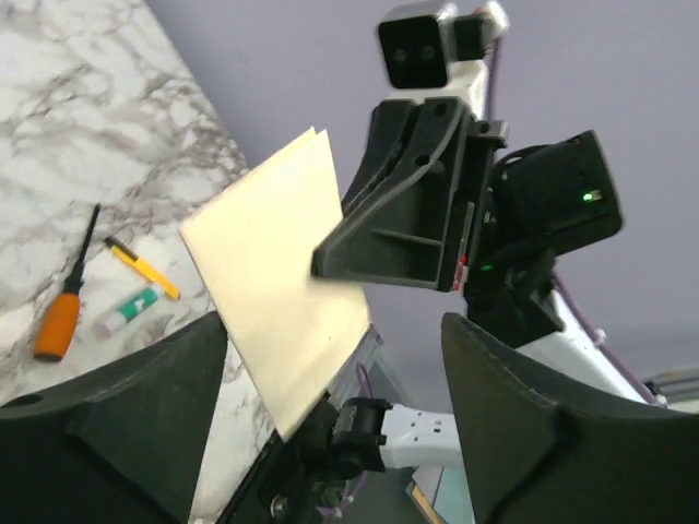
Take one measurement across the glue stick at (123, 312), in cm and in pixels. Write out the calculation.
True span: about 8.3 cm
Edge pixels: (95, 333), (160, 286)
Span in pixels = sqrt((160 - 95)^2 + (333 - 286)^2) = 80 px
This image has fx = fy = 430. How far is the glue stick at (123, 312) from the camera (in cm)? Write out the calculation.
Depth = focal length * true span / span in pixels = 430 * 8.3 / 80 = 44.6 cm
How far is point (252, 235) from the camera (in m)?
0.140
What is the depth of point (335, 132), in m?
0.691
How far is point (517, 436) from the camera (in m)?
0.081
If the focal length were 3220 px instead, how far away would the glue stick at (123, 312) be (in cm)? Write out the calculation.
Depth = focal length * true span / span in pixels = 3220 * 8.3 / 80 = 334.1 cm
